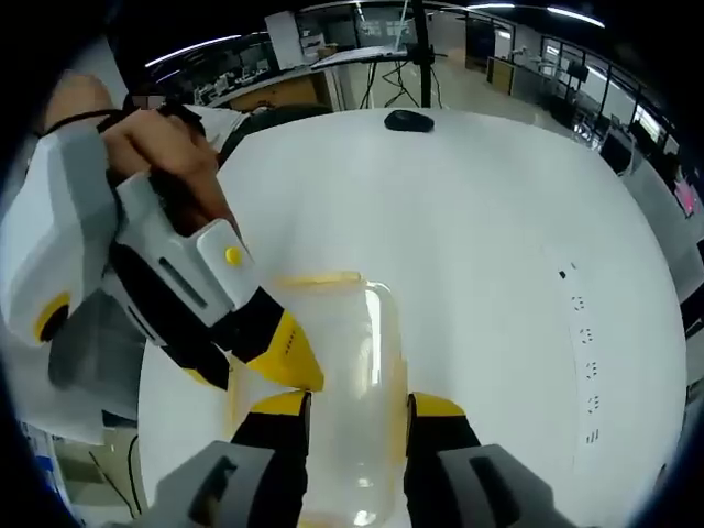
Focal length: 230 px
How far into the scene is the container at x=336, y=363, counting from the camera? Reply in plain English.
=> About 20 cm from the camera.
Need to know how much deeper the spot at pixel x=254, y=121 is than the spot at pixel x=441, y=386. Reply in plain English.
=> It's 56 cm deeper.
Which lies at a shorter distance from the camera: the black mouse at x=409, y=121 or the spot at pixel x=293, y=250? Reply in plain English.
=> the spot at pixel x=293, y=250
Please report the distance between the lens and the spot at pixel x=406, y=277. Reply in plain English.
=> Close to 23 cm.
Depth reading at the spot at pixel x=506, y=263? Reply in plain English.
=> 23 cm or so.
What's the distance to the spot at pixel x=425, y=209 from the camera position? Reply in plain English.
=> It's 28 cm away.
